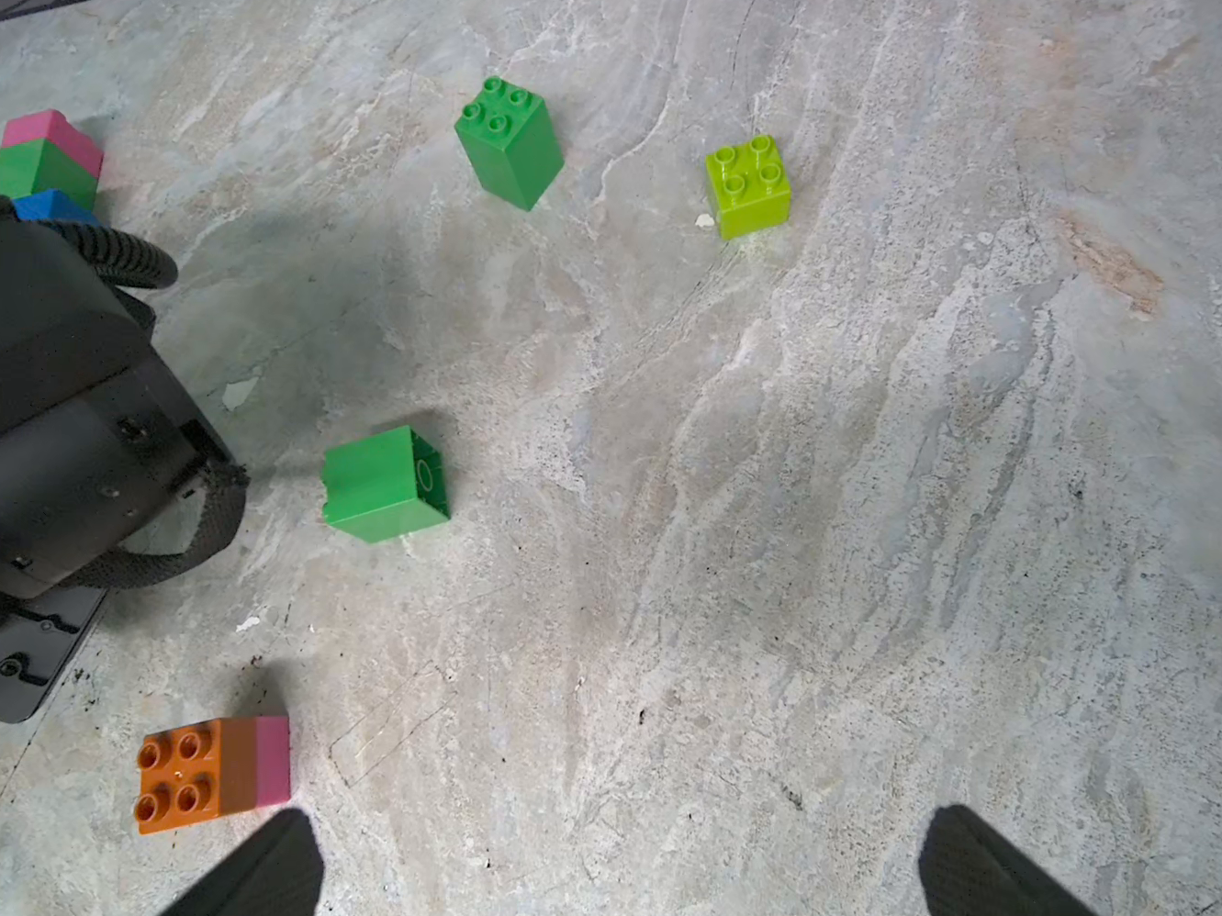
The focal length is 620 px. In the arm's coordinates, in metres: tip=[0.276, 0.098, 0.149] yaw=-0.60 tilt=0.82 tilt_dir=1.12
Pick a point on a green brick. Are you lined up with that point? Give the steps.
Green brick: pixel (385, 471)
Spot straight below the gripper: (671, 775)
Error right in the image ≈ -0.112 m
Error up in the image ≈ 0.107 m
Image right, in the arm's axes = (cos(yaw), sin(yaw)) = (cos(-0.60), sin(-0.60)) = (0.825, -0.565)
Image up, in the arm's axes = (-sin(yaw), cos(yaw)) = (0.565, 0.825)
Move = error right × image right + error up × image up = -0.112 × (0.825, -0.565) + 0.107 × (0.565, 0.825) = (-0.032, 0.152) m
Goal = tip + move = (0.276, 0.098) + (-0.032, 0.152) = (0.244, 0.250) m
Distance to move = √((-0.032)² + 0.152²) = 0.155 m
Lined up (within 0.02 m)? 0.155 ≥ 0.02, so no
